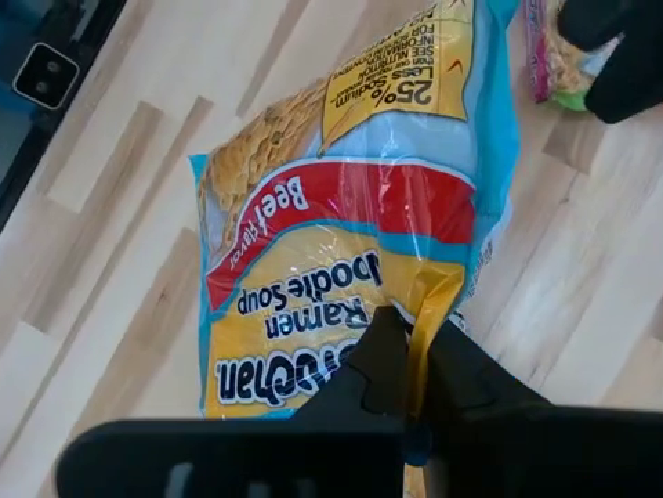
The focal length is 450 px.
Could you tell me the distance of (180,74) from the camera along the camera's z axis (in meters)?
0.37

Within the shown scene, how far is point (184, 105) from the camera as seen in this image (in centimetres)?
37.3

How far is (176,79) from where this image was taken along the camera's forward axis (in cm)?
37.4

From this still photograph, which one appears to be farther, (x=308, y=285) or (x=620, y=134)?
(x=620, y=134)

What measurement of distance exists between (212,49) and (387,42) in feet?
0.95

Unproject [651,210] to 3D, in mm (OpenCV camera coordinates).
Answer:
(243, -29, 325)

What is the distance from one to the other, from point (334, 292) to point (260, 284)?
0.098 feet

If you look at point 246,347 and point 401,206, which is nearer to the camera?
point 401,206

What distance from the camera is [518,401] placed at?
6.1cm

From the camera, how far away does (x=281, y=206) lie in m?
0.14

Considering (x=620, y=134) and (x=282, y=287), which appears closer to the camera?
(x=282, y=287)

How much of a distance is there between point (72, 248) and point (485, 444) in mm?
401

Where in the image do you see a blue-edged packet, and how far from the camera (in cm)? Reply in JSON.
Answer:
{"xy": [350, 235], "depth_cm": 11.8}

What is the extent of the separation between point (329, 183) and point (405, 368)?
2.42 inches

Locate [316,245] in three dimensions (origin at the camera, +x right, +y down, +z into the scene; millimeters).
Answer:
(-4, -1, 126)

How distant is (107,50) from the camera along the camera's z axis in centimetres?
38.2

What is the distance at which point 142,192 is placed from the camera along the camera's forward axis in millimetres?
374

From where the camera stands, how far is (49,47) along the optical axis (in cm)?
34.3
